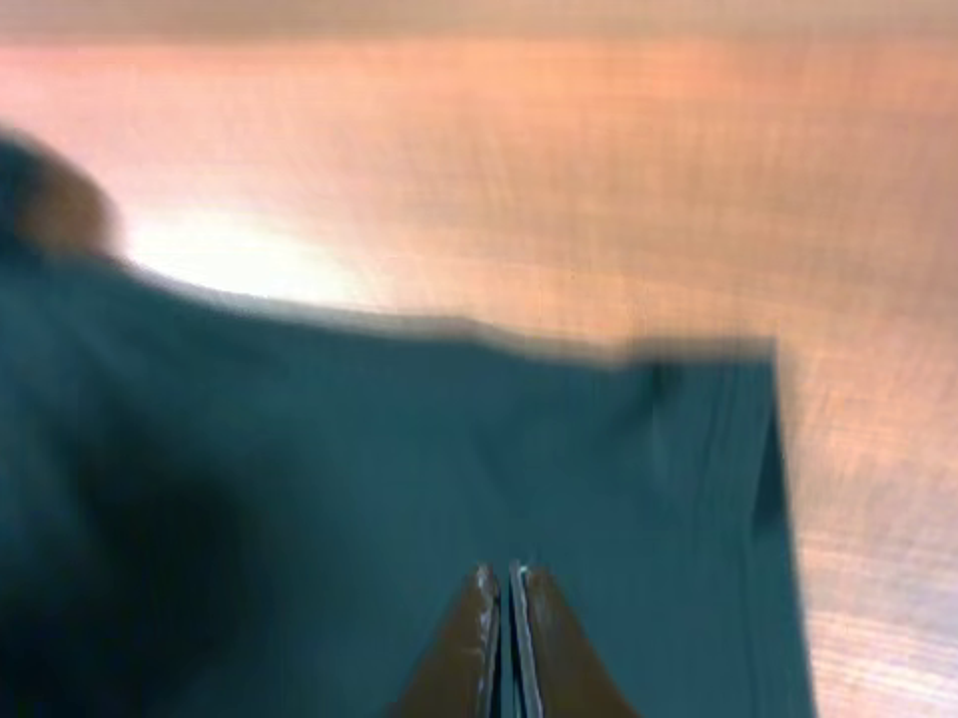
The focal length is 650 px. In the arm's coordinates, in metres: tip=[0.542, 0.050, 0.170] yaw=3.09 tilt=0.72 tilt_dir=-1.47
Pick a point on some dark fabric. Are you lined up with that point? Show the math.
Dark fabric: at (208, 487)
Spot straight below the gripper: (576, 564)
Offset right in the picture: about -0.166 m
Offset up in the picture: about 0.030 m
Picture right, in the arm's axes = (cos(yaw), sin(yaw)) = (cos(3.09), sin(3.09)) = (-0.999, 0.052)
Picture up, in the arm's axes = (-sin(yaw), cos(yaw)) = (-0.052, -0.999)
Move = offset right * picture right + offset up * picture up = -0.166 * (-0.999, 0.052) + 0.030 * (-0.052, -0.999) = (0.164, -0.039) m
Goal = tip + move = (0.542, 0.050) + (0.164, -0.039) = (0.706, 0.011) m
Distance to move = sqrt(0.164^2 + (-0.039)^2) = 0.169 m
Lined up (within 0.02 m)? 0.169 >= 0.02, so no
